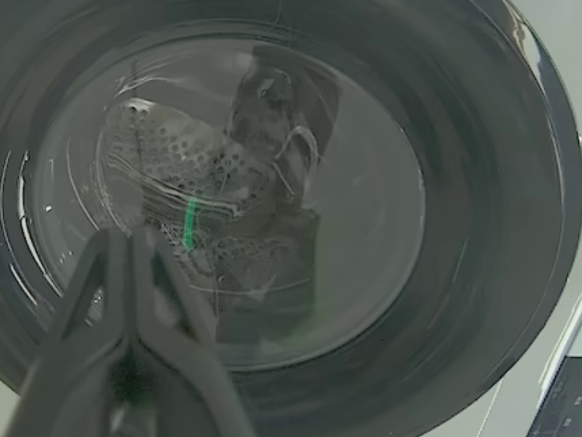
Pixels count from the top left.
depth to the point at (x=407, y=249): 538 mm.
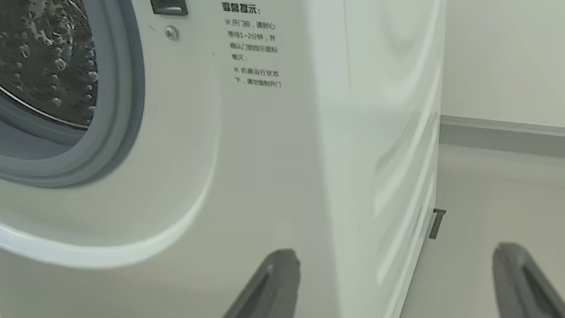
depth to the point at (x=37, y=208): 503 mm.
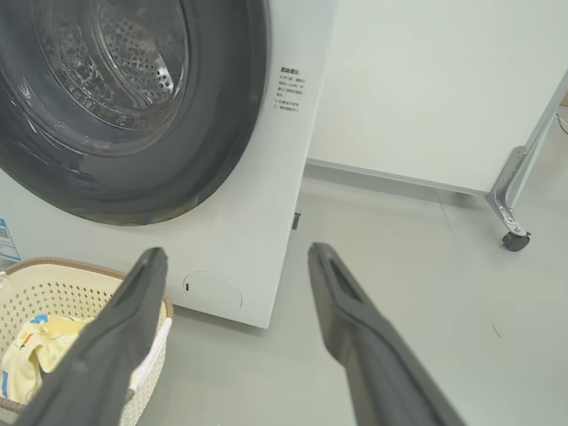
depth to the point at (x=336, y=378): 612 mm.
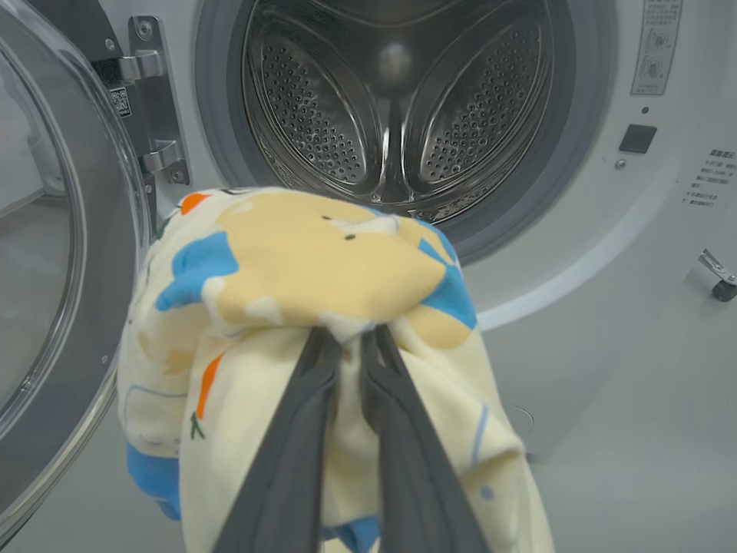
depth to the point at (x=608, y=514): 516 mm.
